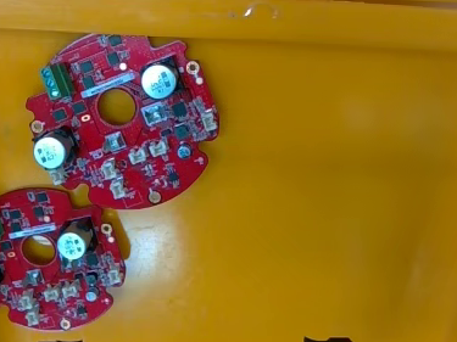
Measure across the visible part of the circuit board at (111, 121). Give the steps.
Physical span ≈ 9.2 cm
Endpoints: (35, 117), (217, 127)
Apparent span = sqrt((217 - 35)^2 + (127 - 117)^2) = 182 px
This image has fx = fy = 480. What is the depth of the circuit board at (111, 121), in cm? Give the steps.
Distance from the camera = focal length * physical span / apparent span = 480 * 9.2 / 182 = 24.3 cm
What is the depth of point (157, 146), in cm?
23.4
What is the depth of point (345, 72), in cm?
23.6
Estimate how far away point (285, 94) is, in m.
0.241
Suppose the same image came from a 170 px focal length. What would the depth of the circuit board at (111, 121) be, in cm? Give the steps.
Distance from the camera = focal length * physical span / apparent span = 170 * 9.2 / 182 = 8.6 cm
